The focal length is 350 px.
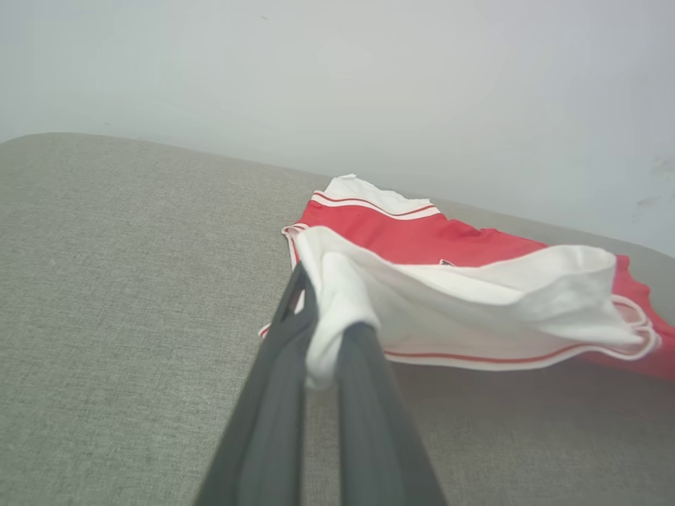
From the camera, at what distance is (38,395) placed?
0.655 ft

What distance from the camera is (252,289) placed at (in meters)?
0.29

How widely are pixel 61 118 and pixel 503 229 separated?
0.80 metres

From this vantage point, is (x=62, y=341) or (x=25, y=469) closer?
(x=25, y=469)

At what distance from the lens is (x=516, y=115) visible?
2.038 ft

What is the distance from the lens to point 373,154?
66.6cm

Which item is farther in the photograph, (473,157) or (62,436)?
(473,157)

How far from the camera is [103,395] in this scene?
0.21m

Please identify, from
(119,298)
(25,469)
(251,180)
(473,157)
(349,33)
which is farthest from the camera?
(473,157)

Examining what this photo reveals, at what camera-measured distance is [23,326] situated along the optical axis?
0.23 m

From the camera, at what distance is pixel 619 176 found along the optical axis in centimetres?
70.1

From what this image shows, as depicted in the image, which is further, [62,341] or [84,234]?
[84,234]

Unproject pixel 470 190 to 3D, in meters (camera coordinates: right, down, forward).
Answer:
(0.279, -0.134, 0.718)

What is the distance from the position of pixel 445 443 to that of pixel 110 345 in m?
0.24

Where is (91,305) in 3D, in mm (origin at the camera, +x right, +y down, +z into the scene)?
(-181, 38, 250)

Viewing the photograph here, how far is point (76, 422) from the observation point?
0.20 meters

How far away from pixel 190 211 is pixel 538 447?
0.37 metres

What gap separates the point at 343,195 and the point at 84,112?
1.780 ft

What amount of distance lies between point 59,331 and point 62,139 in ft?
1.14

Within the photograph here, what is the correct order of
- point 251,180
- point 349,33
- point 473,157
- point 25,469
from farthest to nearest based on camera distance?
point 473,157, point 349,33, point 251,180, point 25,469

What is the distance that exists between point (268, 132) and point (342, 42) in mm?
202

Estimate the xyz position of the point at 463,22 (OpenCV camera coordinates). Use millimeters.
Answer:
(201, -368, 527)

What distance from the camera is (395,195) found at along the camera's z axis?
0.47 m
